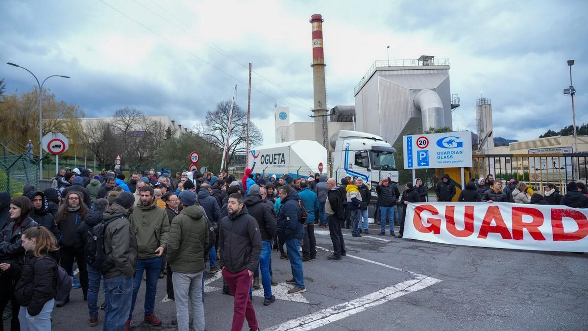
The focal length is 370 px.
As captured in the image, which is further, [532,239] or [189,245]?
[532,239]

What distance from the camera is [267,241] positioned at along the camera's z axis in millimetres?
5871

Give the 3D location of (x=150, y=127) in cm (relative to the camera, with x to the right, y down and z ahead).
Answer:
(-2347, -624, 6056)

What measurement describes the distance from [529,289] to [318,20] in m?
48.1

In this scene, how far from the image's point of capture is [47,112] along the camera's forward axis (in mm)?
38094

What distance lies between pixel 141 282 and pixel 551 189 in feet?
34.2

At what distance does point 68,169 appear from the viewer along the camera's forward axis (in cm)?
1288

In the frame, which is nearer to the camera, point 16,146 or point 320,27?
point 16,146

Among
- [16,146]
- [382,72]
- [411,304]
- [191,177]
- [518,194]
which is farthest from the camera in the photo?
[382,72]

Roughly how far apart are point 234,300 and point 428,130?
36297 millimetres

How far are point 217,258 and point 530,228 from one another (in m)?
7.41

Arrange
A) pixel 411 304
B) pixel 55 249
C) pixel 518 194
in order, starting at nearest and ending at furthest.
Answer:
pixel 55 249
pixel 411 304
pixel 518 194

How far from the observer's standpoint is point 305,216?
6.67m

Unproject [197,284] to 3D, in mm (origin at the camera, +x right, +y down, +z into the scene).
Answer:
(-1185, 1452, 4543)

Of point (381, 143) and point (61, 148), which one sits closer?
point (61, 148)

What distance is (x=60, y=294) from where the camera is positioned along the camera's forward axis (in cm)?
392

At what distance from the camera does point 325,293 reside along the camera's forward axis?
6160 millimetres

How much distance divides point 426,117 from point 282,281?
119 ft

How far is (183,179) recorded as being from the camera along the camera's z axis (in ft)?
34.8

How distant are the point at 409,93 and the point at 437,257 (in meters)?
38.3

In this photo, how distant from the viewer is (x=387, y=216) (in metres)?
13.6

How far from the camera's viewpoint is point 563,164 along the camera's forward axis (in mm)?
28531

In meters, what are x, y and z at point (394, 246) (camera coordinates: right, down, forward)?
(2.62, 2.12, 9.67)
